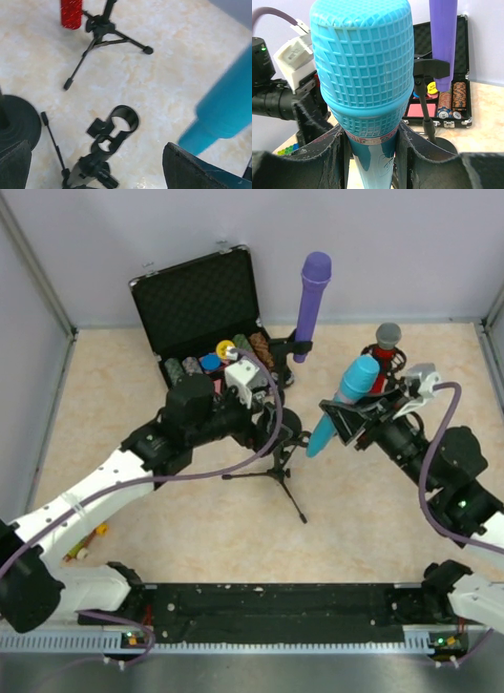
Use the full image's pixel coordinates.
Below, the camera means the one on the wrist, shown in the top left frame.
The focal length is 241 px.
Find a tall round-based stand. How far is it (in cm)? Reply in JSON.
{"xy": [2, 125], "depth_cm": 34.7}
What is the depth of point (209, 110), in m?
0.152
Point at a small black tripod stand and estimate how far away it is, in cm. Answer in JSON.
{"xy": [111, 130], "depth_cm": 20.8}
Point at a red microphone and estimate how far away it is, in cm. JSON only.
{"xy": [72, 4], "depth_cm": 39.2}
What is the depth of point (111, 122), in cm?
20.9
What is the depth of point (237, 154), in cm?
44.1
